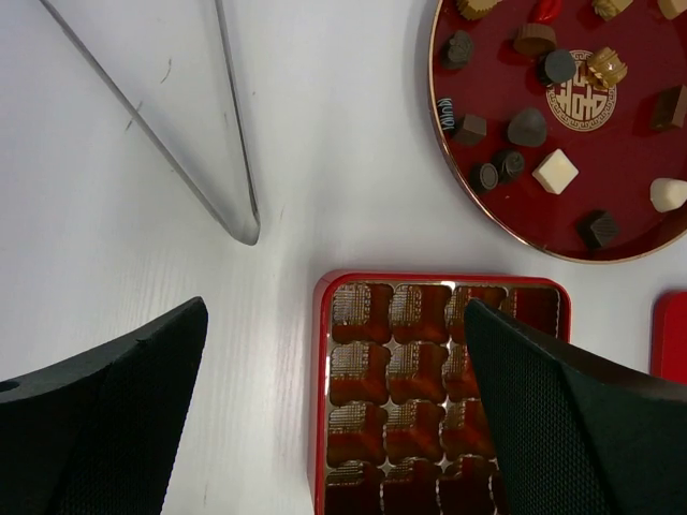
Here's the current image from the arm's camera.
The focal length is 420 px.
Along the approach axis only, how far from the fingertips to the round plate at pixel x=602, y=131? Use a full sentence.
Along where the gripper points, the separation between its tips and the round plate is 23.9 cm.
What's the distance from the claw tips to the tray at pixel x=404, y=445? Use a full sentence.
The gap between the jaw tips and the tray at pixel x=404, y=445 is about 21.0 cm.
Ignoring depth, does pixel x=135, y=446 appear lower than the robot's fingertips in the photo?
Yes.
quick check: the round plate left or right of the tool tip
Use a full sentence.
To center on the round plate, the arm must translate right.
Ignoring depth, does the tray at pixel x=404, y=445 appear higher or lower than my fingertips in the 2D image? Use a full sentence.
In the 2D image, the tray at pixel x=404, y=445 appears lower than the fingertips.
